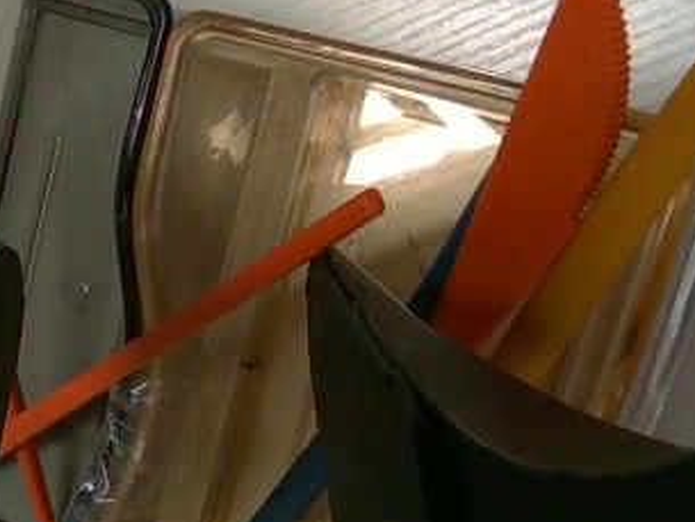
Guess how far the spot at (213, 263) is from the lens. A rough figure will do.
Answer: 8 inches
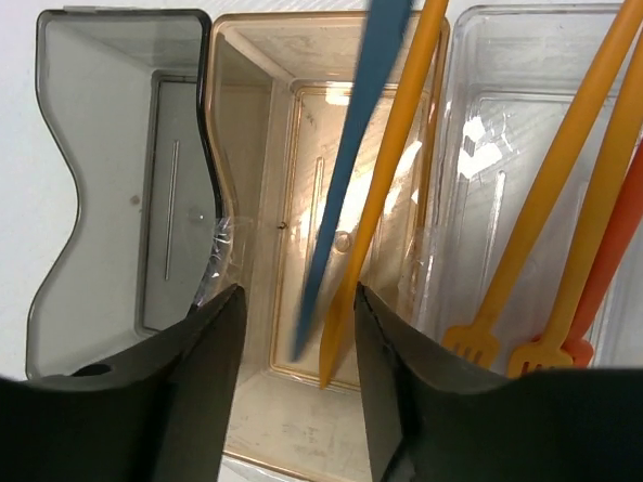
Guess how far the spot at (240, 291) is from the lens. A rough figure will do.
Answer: 6 inches
